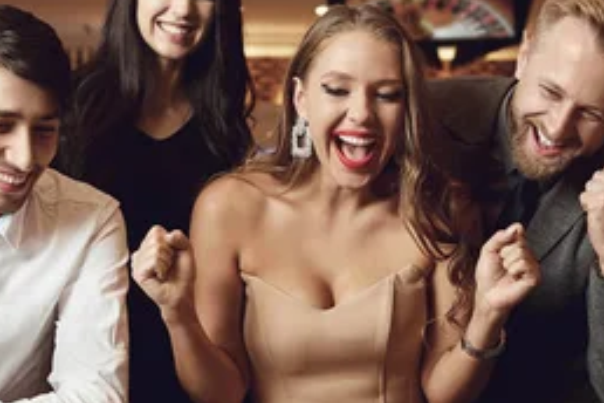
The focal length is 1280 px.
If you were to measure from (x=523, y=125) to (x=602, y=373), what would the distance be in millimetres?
495

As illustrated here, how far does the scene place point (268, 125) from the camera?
10.9m

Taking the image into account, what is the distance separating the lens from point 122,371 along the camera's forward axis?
2323 millimetres

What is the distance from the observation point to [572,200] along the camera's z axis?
2.50 metres

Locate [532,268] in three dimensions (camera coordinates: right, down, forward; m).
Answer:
(0.39, 0.11, 2.13)

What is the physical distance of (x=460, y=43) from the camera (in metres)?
6.84

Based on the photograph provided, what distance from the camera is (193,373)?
2.27 metres

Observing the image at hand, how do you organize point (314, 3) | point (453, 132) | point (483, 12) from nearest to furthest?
point (453, 132) < point (483, 12) < point (314, 3)

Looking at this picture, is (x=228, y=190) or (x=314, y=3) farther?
(x=314, y=3)

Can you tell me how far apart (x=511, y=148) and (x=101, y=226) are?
2.72ft

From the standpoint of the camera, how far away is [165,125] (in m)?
2.95

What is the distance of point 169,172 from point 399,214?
0.66 metres

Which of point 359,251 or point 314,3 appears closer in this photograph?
point 359,251

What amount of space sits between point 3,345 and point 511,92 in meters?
1.14

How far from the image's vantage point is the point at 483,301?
2.20 metres

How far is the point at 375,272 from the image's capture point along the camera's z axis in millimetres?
2395

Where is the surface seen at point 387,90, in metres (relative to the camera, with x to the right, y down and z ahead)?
(0.16, -0.20, 2.33)

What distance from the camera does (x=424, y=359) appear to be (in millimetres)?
2418

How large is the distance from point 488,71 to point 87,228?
850 cm

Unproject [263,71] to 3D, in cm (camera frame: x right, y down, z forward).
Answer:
(-33, -110, 1081)

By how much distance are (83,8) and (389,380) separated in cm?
795

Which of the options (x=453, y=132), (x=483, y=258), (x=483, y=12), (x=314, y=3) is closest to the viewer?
(x=483, y=258)
